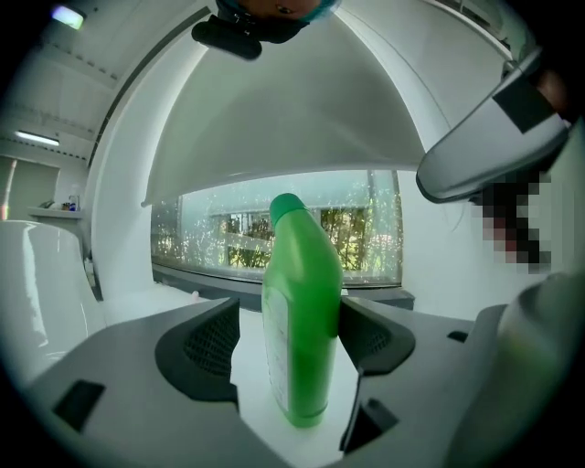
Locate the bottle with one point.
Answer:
(302, 321)

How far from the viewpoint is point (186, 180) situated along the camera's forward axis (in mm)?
272

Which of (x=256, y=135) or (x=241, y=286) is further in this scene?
(x=241, y=286)

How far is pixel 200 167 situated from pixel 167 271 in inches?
18.29

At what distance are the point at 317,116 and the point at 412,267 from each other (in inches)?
15.60

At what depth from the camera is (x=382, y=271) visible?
14.49 inches

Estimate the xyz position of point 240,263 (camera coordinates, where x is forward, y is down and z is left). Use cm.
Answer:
(54.0, 12.8, 21.7)

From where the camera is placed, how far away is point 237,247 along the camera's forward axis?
55.6 centimetres

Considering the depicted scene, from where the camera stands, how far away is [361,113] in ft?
0.621

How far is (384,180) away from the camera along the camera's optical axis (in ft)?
1.229

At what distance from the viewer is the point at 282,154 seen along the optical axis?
0.712ft

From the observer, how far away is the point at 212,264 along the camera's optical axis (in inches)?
22.52

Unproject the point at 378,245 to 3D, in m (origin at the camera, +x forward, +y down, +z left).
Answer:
(0.385, 0.040, -0.263)

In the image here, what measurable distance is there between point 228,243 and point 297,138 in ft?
1.677

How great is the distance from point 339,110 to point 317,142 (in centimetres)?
8.8

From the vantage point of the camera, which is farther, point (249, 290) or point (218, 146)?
point (249, 290)

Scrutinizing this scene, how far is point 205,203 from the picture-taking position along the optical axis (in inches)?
24.03

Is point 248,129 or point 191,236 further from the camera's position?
point 191,236
